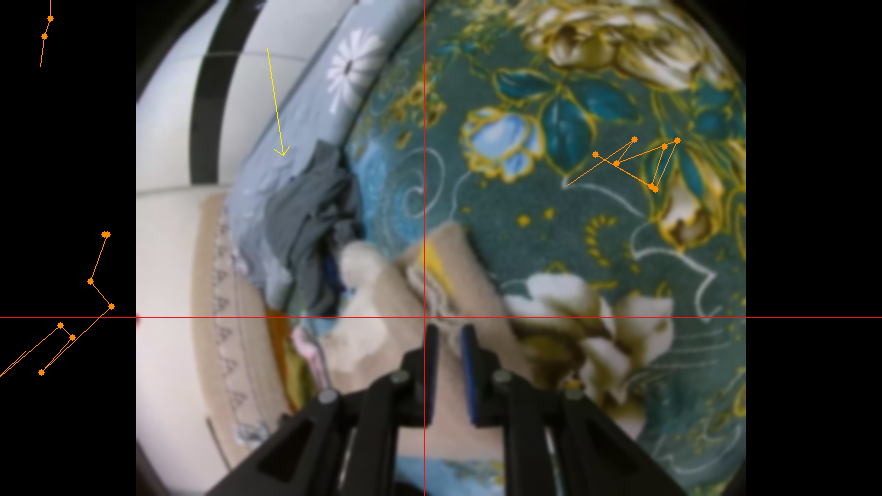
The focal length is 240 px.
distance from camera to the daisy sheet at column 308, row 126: 44.2 cm
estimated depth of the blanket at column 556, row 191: 14.0 cm
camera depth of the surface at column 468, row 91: 18.2 cm
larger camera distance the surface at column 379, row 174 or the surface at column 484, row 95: The surface at column 379, row 174
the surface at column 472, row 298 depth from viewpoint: 16.0 cm
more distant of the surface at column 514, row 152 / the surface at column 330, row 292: The surface at column 330, row 292
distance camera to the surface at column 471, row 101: 18.1 cm
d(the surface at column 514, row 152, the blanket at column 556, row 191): 4.7 cm
